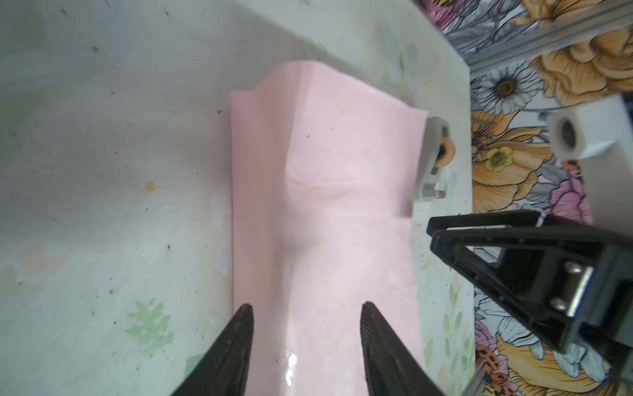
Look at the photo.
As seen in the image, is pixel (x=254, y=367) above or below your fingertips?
below
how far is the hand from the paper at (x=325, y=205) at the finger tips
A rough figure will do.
~6 centimeters
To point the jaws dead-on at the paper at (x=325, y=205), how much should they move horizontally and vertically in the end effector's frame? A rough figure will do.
right: 1 centimeter, up: 2 centimeters
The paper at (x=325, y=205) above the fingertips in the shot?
yes
